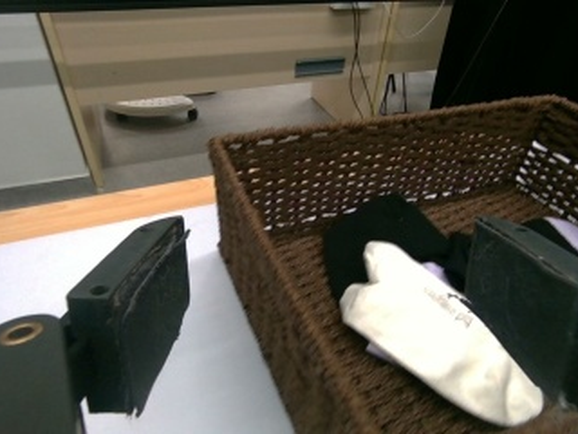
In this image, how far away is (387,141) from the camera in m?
0.379

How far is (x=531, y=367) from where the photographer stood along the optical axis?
7.7 centimetres

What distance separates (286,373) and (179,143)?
1.596m

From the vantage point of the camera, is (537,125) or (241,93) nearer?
(537,125)

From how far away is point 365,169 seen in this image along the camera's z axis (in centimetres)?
39.0

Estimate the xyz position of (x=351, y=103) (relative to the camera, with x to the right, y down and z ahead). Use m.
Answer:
(0.282, -0.512, 1.776)

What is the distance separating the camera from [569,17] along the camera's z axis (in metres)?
1.028

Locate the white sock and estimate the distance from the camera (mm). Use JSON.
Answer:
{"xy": [430, 330], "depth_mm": 291}

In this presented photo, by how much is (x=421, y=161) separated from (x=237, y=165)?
0.200 metres

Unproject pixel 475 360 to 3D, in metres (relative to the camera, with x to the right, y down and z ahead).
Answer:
(0.133, 0.103, 0.279)

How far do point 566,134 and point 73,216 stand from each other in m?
0.544

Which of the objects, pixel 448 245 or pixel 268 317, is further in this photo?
pixel 448 245

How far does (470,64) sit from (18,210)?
137.8 centimetres

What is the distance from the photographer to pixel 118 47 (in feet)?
4.083

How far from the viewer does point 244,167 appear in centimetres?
33.4

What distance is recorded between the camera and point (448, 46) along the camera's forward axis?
1.402 metres

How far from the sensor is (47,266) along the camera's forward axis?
359 millimetres

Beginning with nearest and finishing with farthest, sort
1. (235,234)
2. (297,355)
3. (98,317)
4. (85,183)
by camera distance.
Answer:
(98,317) < (297,355) < (235,234) < (85,183)
